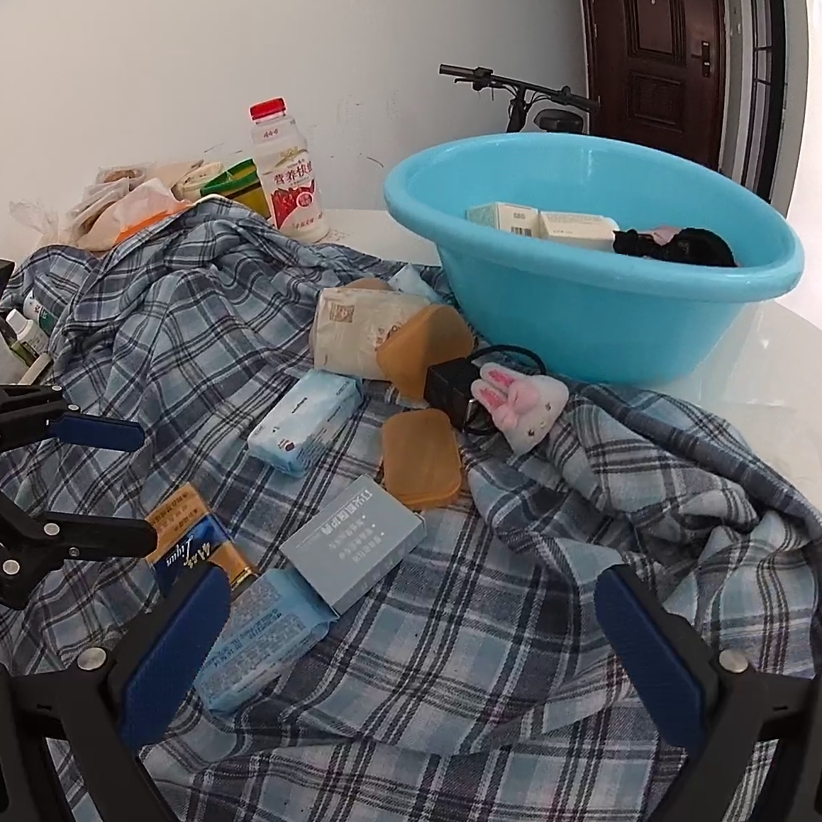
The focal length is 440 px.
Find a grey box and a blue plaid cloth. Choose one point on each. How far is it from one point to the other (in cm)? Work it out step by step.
Grey box: pixel (362, 532), depth ≈ 21.5 cm
Blue plaid cloth: pixel (464, 731), depth ≈ 15.4 cm
Difference across the image ≈ 9.1 cm
Depth difference = 21.5 − 15.4 = 6.1 cm
Straight-line distance = √(difference across the image² + depth difference²) = √(9.1² + 6.1²) = 11.0 cm
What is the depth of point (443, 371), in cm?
26.2
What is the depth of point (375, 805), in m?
0.145
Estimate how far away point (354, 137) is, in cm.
102.4
